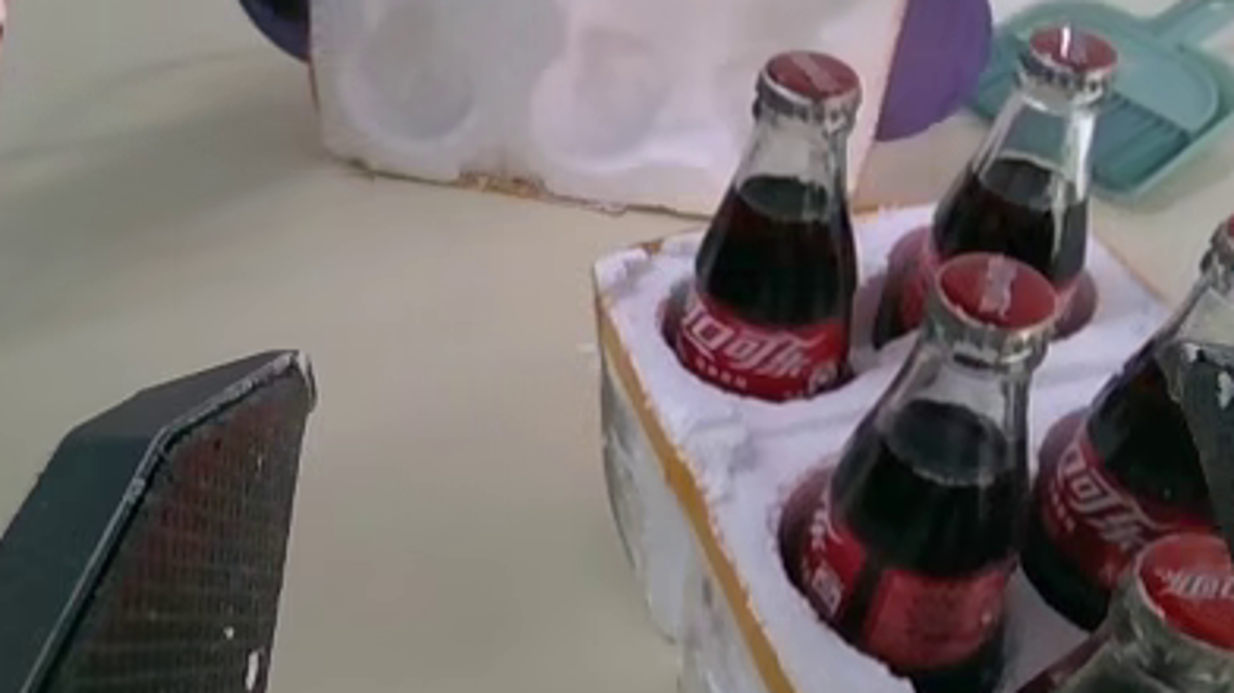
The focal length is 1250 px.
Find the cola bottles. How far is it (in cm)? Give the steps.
Position in the image: (945, 467)
Endpoints: (835, 465), (1028, 494)
Apparent span = sqrt((1028 - 835)**2 + (494 - 465)**2) = 195 px
Actual span ~ 4.5 cm
Depth = focal length * actual span / apparent span = 1250 * 4.5 / 195 = 28.8 cm
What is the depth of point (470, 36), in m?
0.528
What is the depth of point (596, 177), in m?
0.575
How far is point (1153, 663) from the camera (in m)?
0.216
